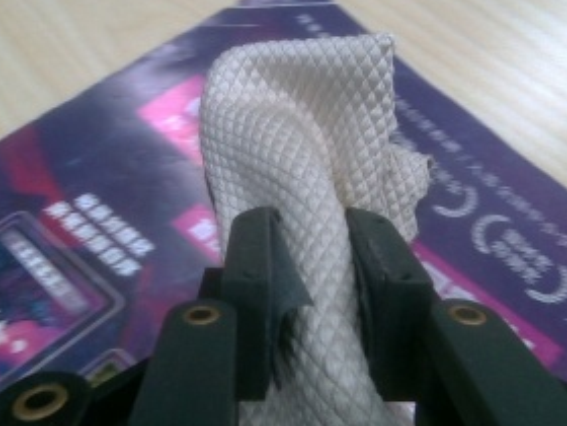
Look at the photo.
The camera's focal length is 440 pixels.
distance camera to the bunched white cloth at [314, 145]	10 cm
the spot at [377, 49] depth	10 cm
the spot at [288, 84] range from camera	11 cm
depth to the spot at [201, 153]	13 cm
depth to the spot at [379, 207]	10 cm
nearer of the spot at [219, 82] and the spot at [35, 102]	the spot at [219, 82]
depth to the spot at [482, 157]	14 cm
d(the bunched white cloth at [314, 145], the spot at [219, 82])	3 cm
